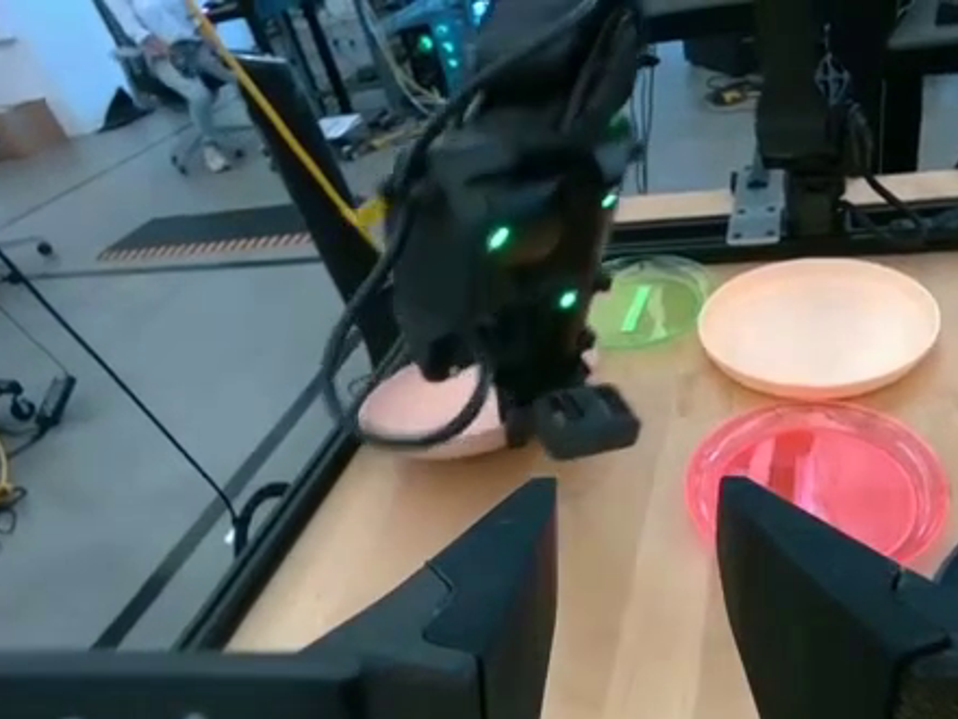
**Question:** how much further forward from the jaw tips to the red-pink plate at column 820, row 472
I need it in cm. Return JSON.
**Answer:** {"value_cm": 31.9}

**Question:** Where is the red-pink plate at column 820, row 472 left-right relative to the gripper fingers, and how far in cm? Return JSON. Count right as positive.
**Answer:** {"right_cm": 15.0}

